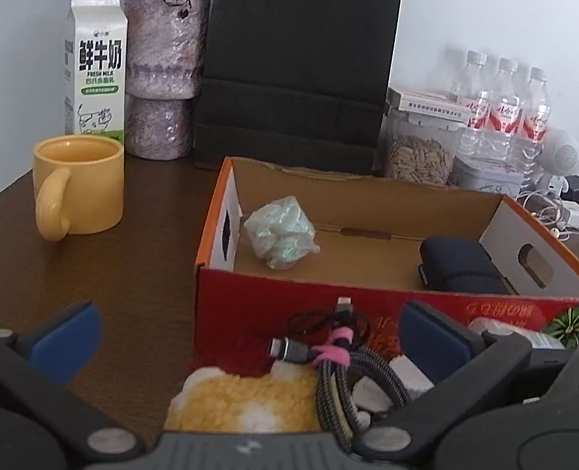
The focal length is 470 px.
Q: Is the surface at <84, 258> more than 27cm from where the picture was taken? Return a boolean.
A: true
